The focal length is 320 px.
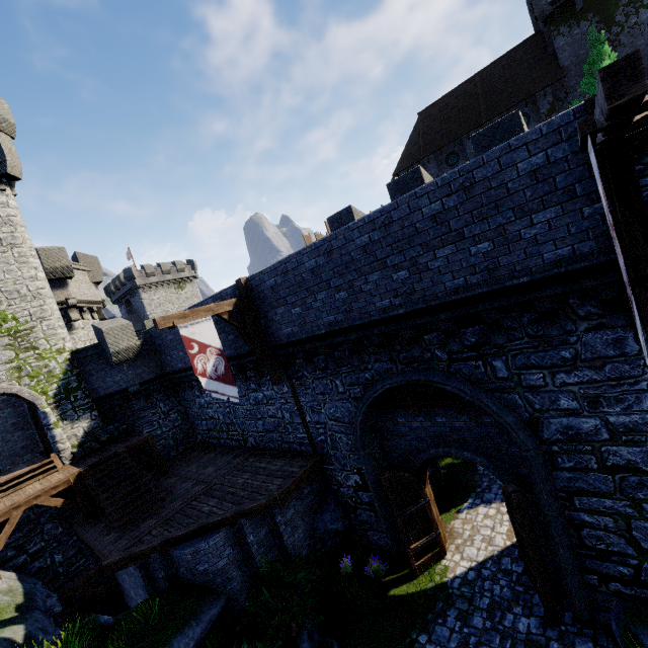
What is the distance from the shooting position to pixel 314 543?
449 inches

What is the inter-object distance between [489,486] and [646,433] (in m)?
8.47

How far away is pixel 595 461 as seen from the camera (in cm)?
680

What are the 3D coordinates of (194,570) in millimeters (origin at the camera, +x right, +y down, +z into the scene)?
(-3826, 7306, 9602)

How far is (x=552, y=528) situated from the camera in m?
7.47

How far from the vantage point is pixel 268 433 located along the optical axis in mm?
13906

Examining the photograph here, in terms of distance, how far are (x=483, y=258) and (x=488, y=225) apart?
66 centimetres

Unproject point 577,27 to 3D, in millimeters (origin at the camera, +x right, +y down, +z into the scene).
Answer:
(19081, -22280, 24375)

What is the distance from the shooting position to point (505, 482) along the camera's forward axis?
883cm

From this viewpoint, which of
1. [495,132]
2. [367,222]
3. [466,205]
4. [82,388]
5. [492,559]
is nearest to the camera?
[466,205]

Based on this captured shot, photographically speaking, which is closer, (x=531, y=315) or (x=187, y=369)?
(x=531, y=315)

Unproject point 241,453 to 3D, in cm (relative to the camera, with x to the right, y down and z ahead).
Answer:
(-376, 588, 1477)

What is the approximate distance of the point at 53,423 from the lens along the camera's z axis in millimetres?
14734

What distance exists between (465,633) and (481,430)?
5.12 meters

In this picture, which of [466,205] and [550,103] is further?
[550,103]

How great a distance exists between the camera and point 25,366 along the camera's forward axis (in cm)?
1464

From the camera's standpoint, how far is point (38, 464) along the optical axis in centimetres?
1416

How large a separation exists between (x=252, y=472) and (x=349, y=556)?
4458mm

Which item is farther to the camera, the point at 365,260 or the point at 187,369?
the point at 187,369

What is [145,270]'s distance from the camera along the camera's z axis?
4984cm

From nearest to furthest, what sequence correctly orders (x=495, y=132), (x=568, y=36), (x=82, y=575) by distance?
(x=495, y=132), (x=82, y=575), (x=568, y=36)

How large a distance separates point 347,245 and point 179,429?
15.2 meters

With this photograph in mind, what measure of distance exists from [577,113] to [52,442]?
68.8 ft
